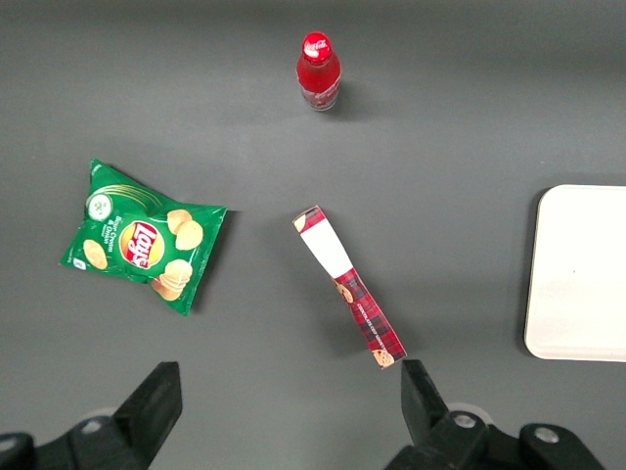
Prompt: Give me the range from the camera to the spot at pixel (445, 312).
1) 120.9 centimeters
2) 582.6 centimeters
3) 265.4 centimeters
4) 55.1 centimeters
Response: 4

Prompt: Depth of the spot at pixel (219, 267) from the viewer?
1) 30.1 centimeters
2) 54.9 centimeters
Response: 2

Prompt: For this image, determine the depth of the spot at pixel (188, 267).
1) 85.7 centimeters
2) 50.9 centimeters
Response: 2

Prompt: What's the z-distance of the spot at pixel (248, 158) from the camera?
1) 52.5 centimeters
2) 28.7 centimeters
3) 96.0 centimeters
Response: 1

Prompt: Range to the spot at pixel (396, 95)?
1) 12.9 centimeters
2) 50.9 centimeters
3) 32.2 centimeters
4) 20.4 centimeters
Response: 2

